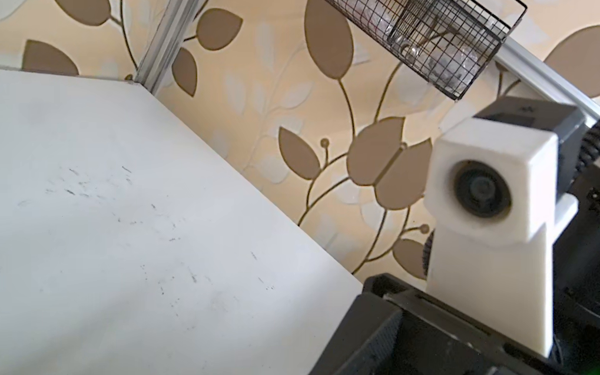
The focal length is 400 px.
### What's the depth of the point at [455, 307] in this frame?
16.0cm

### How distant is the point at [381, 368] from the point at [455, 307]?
3.9cm

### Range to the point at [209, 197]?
58.6cm

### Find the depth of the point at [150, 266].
40.7cm

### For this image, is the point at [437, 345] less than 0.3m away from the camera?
yes

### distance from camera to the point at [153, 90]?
81.0cm

